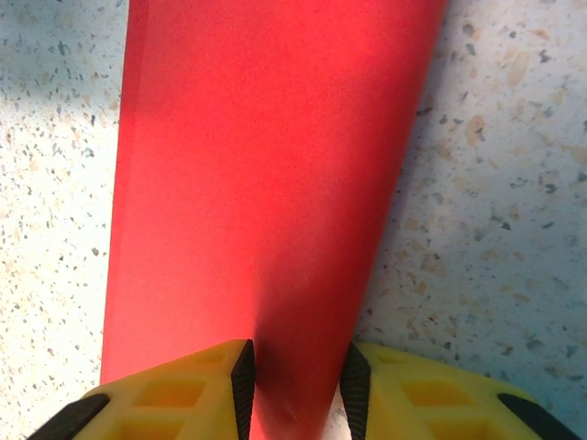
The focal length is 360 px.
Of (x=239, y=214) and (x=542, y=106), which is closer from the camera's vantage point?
(x=542, y=106)

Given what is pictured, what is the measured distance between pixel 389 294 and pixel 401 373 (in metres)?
0.02

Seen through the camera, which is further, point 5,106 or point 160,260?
point 5,106

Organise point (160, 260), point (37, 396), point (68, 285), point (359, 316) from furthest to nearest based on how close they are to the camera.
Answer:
point (37, 396) → point (68, 285) → point (160, 260) → point (359, 316)

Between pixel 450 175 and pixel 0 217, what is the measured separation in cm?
19.1

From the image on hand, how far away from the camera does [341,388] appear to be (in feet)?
0.30

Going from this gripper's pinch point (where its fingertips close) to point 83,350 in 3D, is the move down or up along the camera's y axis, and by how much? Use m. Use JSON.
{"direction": "down", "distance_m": 0.018}

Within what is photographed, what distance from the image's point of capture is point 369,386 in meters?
0.07

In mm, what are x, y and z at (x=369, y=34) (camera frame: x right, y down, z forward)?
(15, -39, 73)

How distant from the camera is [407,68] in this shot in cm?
7.2

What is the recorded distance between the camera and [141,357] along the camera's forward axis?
129 millimetres

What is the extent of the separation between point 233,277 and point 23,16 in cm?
13.2

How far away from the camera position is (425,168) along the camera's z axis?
7.8 cm

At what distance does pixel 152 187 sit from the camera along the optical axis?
116 millimetres

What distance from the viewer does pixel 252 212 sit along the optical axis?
9.7 centimetres

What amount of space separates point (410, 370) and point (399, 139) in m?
0.05

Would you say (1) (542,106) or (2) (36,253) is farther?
(2) (36,253)

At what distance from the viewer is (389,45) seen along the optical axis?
0.07 metres

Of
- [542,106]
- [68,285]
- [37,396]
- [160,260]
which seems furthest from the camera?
[37,396]

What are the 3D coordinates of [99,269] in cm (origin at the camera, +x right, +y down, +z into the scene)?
(-7.4, 1.7, 13.5)

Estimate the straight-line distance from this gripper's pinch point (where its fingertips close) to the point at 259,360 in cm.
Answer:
1.3

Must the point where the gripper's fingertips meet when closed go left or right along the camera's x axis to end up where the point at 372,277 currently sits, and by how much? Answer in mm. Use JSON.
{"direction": "right", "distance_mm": 17}

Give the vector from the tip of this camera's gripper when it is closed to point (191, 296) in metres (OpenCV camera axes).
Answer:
(-0.034, -0.012, 0.019)

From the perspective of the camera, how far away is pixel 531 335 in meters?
0.07

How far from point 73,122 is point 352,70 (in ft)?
0.36

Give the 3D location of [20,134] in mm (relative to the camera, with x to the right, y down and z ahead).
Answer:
(-114, -37, 147)

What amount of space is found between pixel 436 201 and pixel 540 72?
1.19 inches
